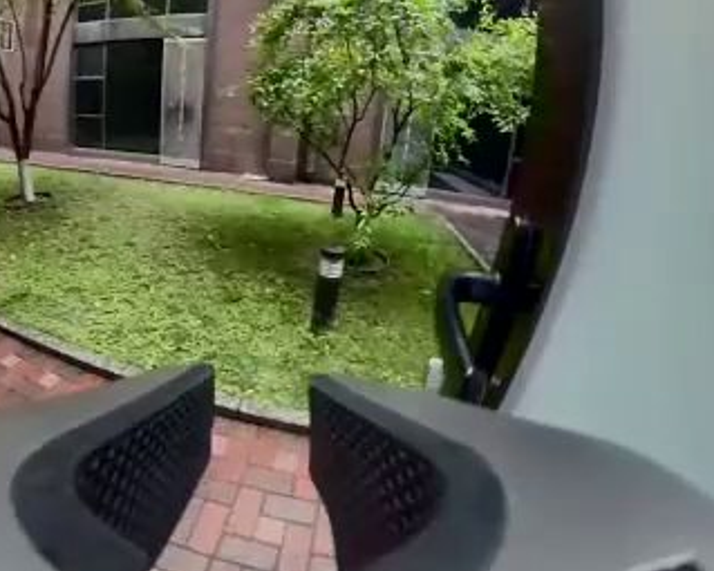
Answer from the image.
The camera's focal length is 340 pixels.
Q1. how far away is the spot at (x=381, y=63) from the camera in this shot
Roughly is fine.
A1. 1.8 metres

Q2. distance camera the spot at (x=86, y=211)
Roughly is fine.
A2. 2.8 metres

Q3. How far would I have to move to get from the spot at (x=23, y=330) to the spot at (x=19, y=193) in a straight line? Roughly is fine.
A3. 3.1 metres

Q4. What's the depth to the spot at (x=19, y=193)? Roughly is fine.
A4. 2.7 metres

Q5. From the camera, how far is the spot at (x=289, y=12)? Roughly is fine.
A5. 1.9 metres

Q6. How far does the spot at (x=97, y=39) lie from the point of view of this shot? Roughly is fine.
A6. 4.2 metres

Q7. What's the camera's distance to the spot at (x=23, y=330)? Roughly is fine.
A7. 1.3 metres

